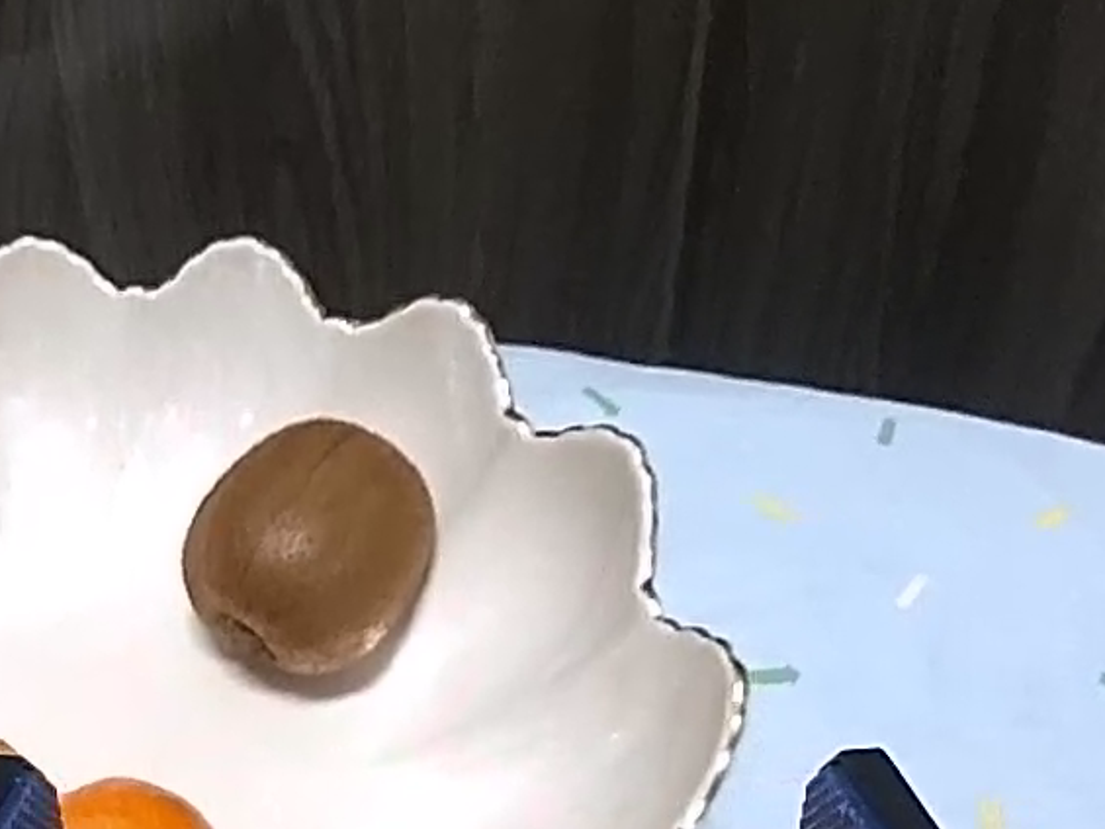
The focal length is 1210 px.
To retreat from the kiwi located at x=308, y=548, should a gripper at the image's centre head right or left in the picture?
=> right
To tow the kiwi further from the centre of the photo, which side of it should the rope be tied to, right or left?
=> left
